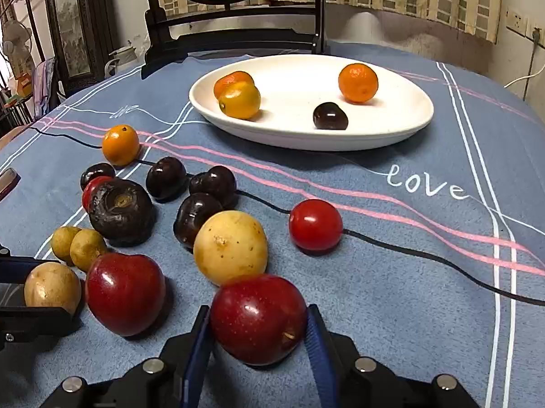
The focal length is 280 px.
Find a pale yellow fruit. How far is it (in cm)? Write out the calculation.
Position in the image: (231, 247)
Edge pixels: (193, 256), (266, 236)
Span in the image = √((266 − 193)² + (256 − 236)²) = 76 px
True span ≈ 3.6 cm
Distance from the camera = focal length × true span ÷ span in the image = 280 × 3.6 ÷ 76 = 13.3 cm
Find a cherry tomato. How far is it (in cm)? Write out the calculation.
Position in the image: (316, 224)
Edge pixels: (288, 226), (343, 226)
Span in the image = 343 − 288 = 55 px
True span ≈ 2.9 cm
Distance from the camera = focal length × true span ÷ span in the image = 280 × 2.9 ÷ 55 = 14.8 cm
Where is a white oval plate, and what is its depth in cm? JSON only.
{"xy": [409, 128], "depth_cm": 17.7}
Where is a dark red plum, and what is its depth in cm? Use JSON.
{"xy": [258, 319], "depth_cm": 9.9}
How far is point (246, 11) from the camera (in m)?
0.36
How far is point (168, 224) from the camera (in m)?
0.18
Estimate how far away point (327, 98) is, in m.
0.28
